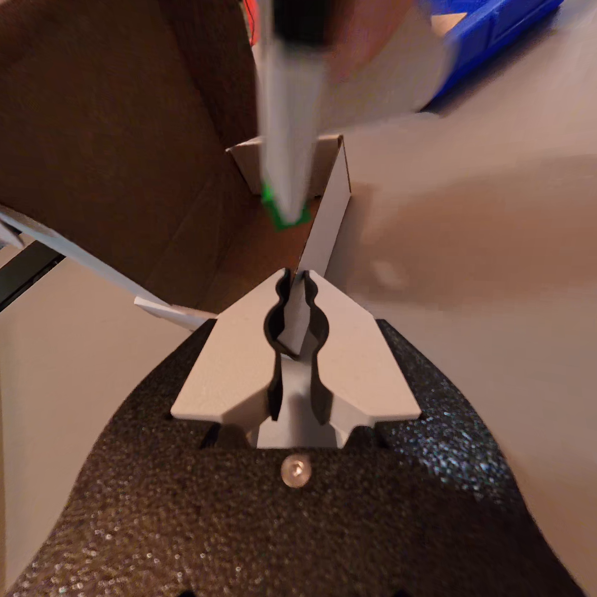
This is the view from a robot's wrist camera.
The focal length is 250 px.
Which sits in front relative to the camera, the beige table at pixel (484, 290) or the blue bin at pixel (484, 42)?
The beige table sits closer.
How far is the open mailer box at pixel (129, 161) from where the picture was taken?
14.7 cm.
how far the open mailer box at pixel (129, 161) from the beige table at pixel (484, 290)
They're about 22.6 cm apart.
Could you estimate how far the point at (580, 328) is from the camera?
I'd estimate 12.9 cm.
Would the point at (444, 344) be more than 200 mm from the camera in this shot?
No.
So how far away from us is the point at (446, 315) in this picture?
Close to 15.3 cm.
